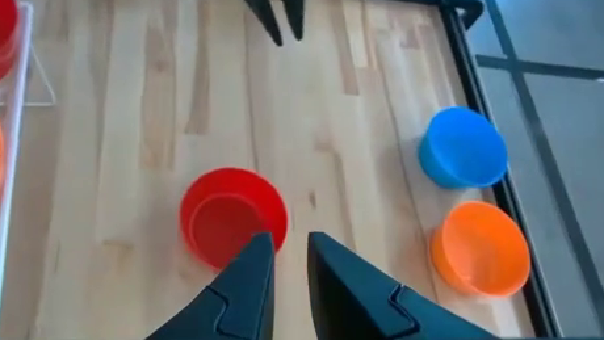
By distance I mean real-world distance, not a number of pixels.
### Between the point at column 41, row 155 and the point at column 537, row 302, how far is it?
Around 63.6 cm, point to point.

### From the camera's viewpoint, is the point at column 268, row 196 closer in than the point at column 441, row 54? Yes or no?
yes

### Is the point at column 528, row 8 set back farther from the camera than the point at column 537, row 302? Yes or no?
yes

